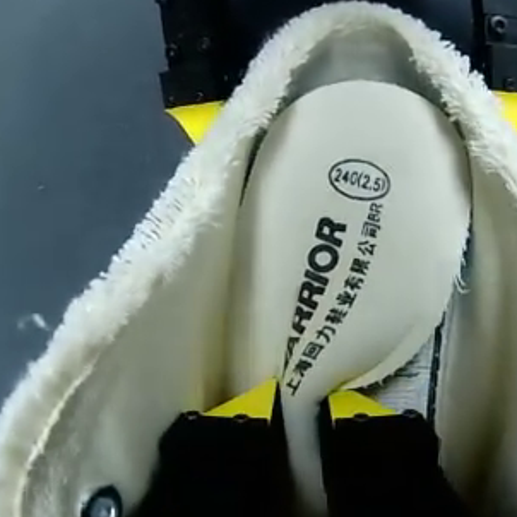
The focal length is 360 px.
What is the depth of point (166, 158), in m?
0.137
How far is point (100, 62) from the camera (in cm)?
15.2
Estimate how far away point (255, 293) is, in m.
0.097
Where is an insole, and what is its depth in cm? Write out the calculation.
Position in the image: (355, 214)
Opposite edges: (233, 261), (441, 317)
Apparent size = sqrt((441 - 233)^2 + (317 - 261)^2) = 215 px
Real size: about 5.8 cm
Depth = focal length * real size / apparent size = 360 * 5.8 / 215 = 9.7 cm
